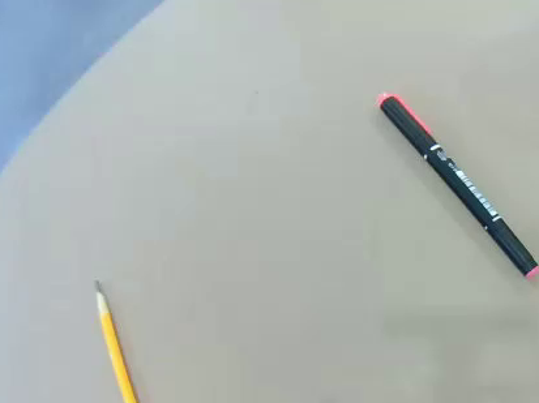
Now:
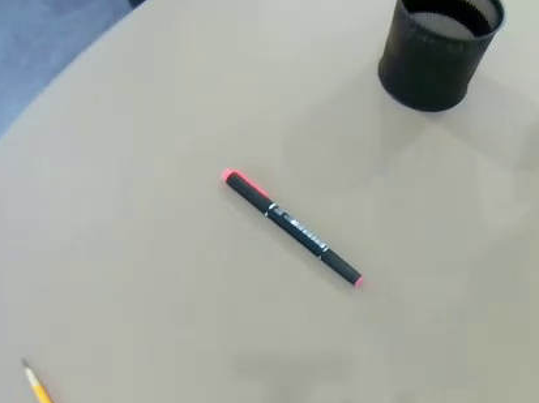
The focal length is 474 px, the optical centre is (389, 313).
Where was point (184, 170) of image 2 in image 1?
[329, 87]
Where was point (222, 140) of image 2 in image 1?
[384, 57]
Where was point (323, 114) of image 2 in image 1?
[519, 45]
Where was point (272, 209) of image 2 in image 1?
[433, 151]
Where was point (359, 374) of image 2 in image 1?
[504, 400]
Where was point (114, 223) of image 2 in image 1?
[231, 140]
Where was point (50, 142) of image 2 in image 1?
[177, 42]
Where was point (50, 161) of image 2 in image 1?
[173, 61]
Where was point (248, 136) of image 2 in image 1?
[418, 57]
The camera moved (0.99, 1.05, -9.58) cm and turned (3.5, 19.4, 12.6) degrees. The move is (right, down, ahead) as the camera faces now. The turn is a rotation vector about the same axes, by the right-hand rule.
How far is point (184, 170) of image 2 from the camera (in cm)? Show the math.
Match in image 1: (329, 87)
Lens distortion: too large to triangulate
Estimated depth ≈ 34.4 cm
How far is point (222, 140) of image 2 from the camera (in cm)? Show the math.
Match in image 1: (384, 57)
Lens distortion: too large to triangulate
Estimated depth ≈ 35.3 cm
